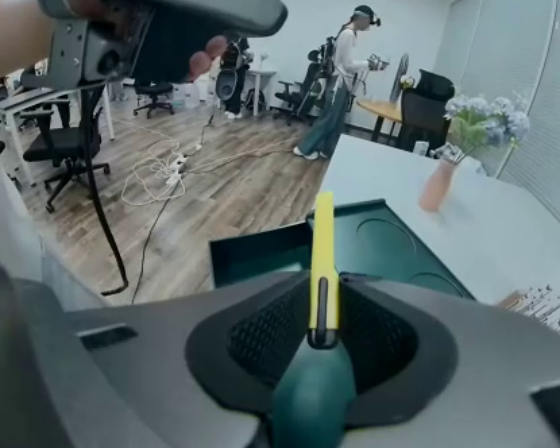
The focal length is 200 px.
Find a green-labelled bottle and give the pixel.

Green-labelled bottle not visible

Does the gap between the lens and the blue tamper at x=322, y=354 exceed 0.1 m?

No blue tamper visible

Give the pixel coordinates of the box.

x=382, y=242

